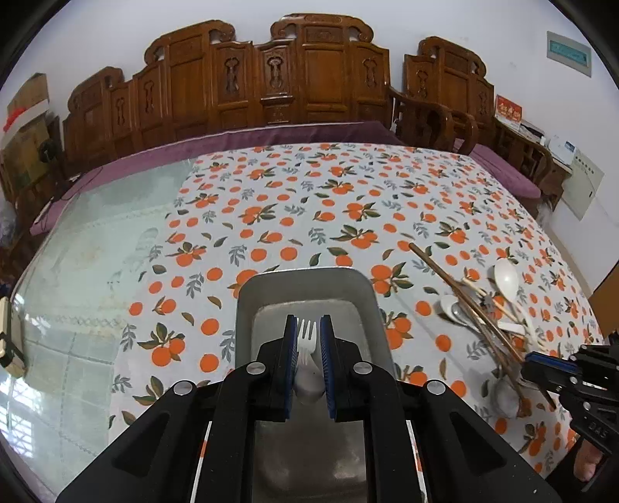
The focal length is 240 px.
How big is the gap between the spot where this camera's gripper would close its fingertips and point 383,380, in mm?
65

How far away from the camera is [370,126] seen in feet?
3.291

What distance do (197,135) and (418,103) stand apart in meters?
1.063

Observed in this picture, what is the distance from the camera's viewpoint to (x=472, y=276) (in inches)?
11.23

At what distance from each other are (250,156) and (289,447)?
1.855 ft

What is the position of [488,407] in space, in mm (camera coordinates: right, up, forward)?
(195, -157, 167)

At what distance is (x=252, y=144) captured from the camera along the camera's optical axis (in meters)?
0.873

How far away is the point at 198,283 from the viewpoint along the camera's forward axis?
0.913 feet

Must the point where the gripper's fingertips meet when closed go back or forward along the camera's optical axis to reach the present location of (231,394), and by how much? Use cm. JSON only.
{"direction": "back", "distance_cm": 6.5}

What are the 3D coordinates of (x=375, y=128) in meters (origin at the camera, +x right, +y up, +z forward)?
(0.325, 0.659, 0.996)

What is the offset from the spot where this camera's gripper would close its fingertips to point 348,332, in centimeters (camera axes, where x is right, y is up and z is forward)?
(4.1, -3.7, 10.6)

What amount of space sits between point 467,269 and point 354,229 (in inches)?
7.23

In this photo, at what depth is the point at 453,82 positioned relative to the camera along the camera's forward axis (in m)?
0.909

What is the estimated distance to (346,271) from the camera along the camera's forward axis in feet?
0.740

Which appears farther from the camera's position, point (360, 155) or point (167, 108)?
point (167, 108)

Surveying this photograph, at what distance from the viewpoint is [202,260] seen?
0.301 meters

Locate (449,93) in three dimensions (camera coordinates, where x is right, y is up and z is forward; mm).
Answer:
(837, 1010, 959)

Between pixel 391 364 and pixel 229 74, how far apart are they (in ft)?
4.345

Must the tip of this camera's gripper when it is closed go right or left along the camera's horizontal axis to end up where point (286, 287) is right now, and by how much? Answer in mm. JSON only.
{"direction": "left", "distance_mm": 22}

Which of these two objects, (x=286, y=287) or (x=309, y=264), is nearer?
(x=286, y=287)

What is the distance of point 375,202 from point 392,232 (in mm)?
76

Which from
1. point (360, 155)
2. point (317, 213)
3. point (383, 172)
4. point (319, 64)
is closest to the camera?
point (317, 213)

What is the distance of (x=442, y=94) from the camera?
3.180ft

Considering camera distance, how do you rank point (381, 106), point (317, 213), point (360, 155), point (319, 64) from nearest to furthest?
point (317, 213), point (360, 155), point (319, 64), point (381, 106)

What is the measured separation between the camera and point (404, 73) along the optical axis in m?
0.931

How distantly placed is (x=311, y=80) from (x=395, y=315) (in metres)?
1.192

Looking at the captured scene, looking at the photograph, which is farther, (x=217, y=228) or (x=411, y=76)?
(x=411, y=76)
